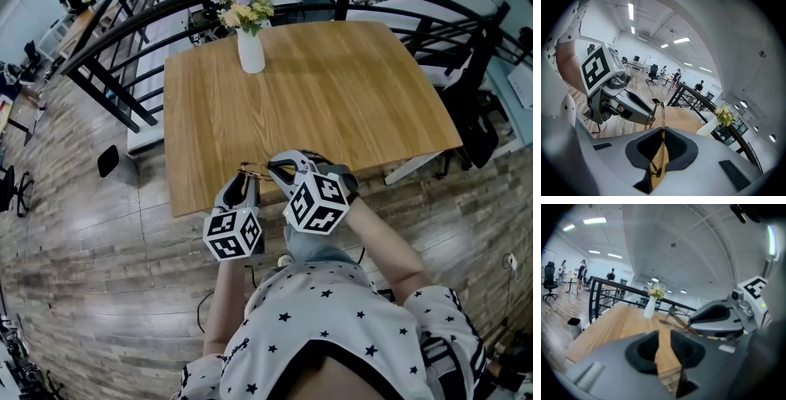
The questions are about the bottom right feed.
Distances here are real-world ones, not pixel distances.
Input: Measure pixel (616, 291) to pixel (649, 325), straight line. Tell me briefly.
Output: Roughly 2.01 metres in a straight line.
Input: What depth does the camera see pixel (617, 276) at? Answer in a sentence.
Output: It's 3.72 metres away.
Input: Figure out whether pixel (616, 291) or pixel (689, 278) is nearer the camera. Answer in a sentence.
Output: That's pixel (616, 291).
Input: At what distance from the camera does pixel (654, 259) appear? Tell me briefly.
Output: Estimated at 3.26 metres.
